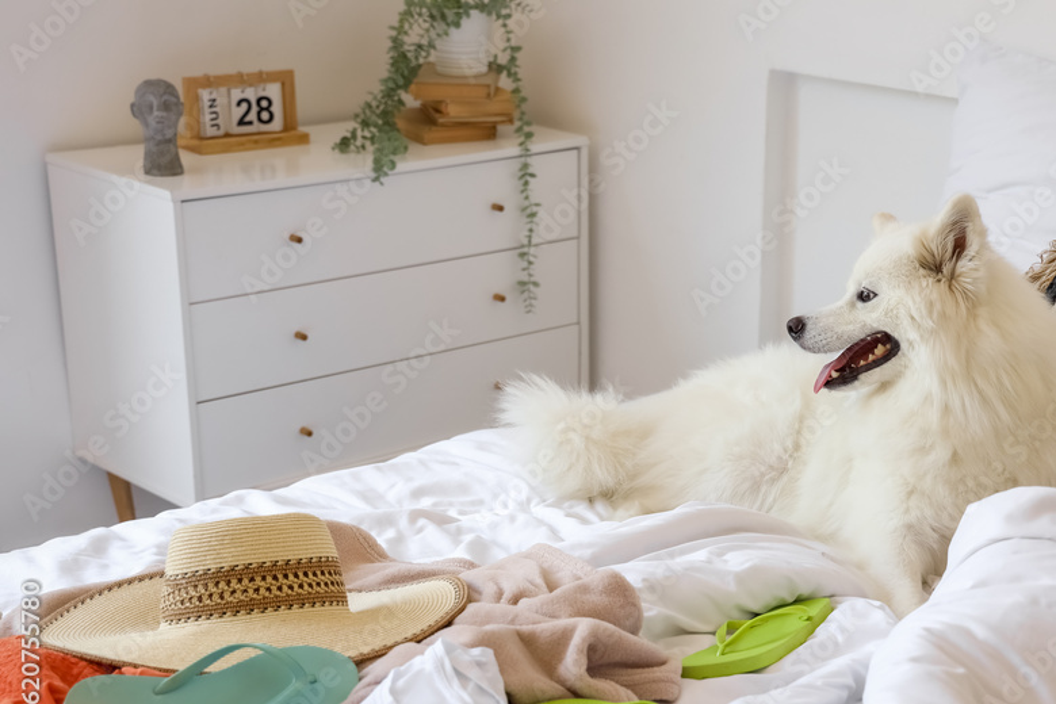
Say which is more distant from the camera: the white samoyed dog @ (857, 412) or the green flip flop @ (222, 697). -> white samoyed dog
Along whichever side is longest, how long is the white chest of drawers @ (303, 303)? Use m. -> 0.84
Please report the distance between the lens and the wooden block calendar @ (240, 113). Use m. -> 3.07
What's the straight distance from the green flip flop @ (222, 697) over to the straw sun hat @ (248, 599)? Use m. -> 0.13
